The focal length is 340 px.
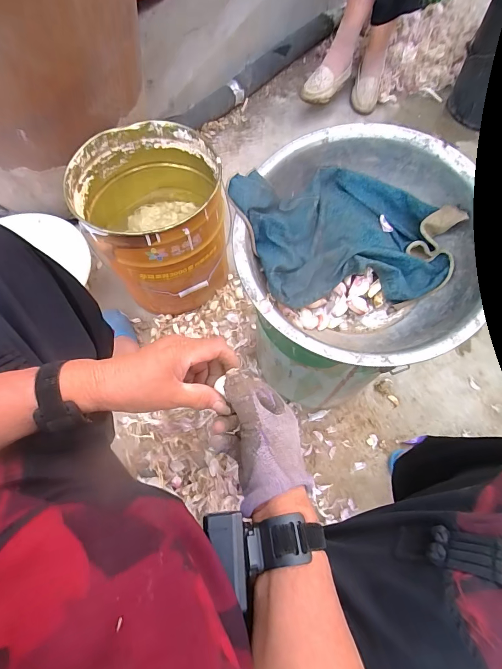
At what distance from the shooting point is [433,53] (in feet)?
4.307

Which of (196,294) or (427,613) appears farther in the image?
(196,294)

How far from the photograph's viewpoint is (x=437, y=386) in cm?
83.3

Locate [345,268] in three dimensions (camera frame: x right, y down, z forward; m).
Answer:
(0.137, -0.096, 0.495)

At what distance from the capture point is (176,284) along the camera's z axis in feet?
2.526

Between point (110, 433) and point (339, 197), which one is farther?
point (339, 197)

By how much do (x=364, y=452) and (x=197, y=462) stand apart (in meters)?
0.374

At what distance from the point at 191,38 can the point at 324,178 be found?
1.132 meters

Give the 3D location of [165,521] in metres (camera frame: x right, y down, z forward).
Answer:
(-0.068, 0.149, 0.272)

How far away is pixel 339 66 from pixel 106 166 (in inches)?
34.92

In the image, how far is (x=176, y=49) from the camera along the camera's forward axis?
1.233m

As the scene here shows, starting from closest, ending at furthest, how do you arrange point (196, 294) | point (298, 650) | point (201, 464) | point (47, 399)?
1. point (298, 650)
2. point (47, 399)
3. point (201, 464)
4. point (196, 294)

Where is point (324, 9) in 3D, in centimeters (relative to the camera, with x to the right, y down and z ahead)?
(30.3, -134.3, 141.2)

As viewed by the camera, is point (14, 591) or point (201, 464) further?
point (201, 464)

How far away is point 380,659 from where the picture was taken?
0.247 m

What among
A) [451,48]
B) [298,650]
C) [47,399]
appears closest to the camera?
[298,650]

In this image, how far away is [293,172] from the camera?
20.75 inches

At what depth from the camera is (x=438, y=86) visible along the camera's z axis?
1.325m

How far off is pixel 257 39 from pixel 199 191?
2.508ft

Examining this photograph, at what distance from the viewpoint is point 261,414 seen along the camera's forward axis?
0.337 metres

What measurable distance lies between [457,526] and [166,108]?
1422mm

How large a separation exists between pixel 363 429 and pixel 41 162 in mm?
972

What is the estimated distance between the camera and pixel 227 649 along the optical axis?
20.6cm
